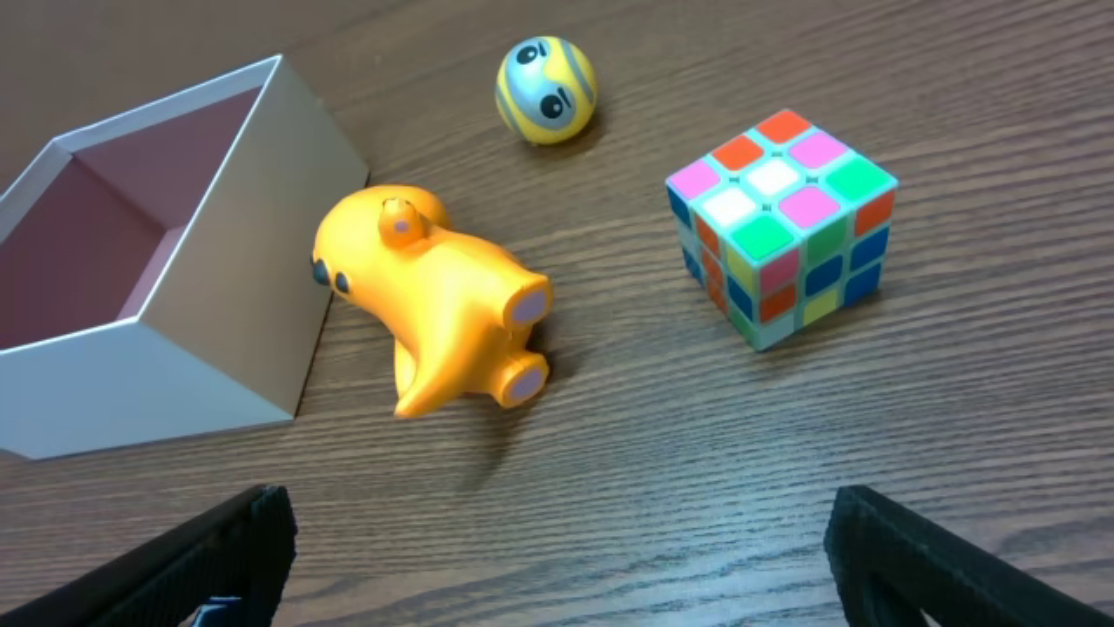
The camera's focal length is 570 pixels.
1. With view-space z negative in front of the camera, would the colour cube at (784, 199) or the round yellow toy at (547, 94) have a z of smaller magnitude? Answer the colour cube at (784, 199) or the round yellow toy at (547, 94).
The colour cube
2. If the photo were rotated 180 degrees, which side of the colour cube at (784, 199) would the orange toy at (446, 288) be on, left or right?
Right
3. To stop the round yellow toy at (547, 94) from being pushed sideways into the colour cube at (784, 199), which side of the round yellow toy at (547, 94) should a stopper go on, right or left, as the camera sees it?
Right
